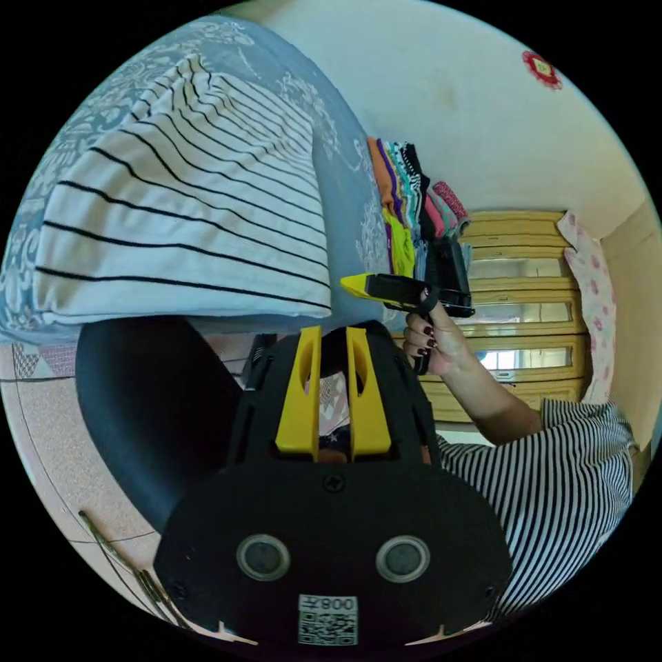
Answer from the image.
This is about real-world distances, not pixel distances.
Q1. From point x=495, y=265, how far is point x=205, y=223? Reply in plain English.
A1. I get 2299 millimetres.

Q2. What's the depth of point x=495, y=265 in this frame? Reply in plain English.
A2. That's 1479 millimetres.

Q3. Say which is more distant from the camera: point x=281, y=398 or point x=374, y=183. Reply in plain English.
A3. That would be point x=374, y=183.

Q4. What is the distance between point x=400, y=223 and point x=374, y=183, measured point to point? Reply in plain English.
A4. 258 millimetres

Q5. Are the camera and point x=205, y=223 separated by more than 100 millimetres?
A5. yep

